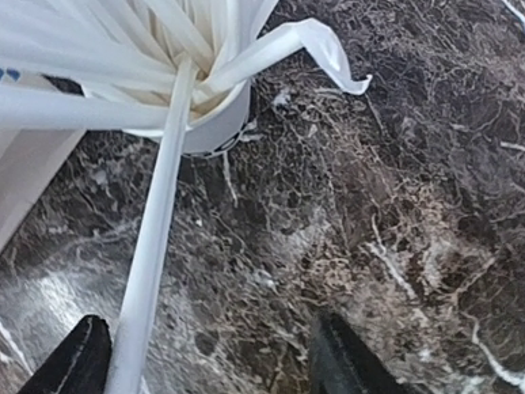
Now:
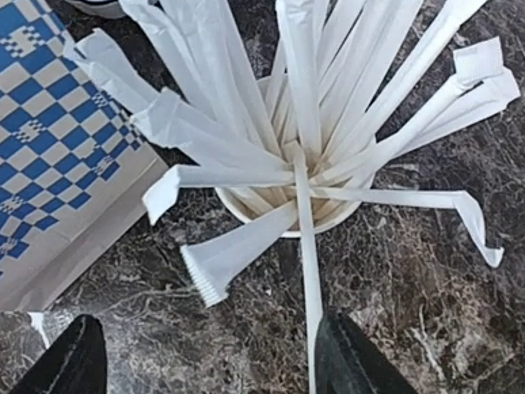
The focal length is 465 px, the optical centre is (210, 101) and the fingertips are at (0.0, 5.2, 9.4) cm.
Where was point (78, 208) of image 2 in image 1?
out of view
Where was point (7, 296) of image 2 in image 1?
out of view
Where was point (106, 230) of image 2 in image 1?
[24, 181]
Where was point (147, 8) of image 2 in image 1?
out of view
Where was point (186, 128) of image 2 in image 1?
out of view
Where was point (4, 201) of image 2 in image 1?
out of view
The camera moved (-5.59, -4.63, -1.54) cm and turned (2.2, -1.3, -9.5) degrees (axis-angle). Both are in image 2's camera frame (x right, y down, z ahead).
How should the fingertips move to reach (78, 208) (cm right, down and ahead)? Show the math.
Same point in image 1: out of view, so can't triangulate
Depth ≈ 24.7 cm
Right of the camera ≈ -7.4 cm
Down from the camera ≈ 5.9 cm
Offset = (right, down, depth) - fingertips = (-7.4, 5.9, 24.7) - (0.0, 5.2, 9.4) = (-7.4, 0.7, 15.3) cm
Would the fingertips close on that exact spot? no
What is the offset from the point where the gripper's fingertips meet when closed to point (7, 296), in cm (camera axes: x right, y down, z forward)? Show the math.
Same point in image 1: out of view, so can't triangulate
Depth ≈ 25.4 cm
Right of the camera ≈ -12.7 cm
Down from the camera ≈ 12.2 cm
Offset = (right, down, depth) - fingertips = (-12.7, 12.2, 25.4) - (0.0, 5.2, 9.4) = (-12.7, 7.0, 16.0) cm
Would the fingertips close on that exact spot? no
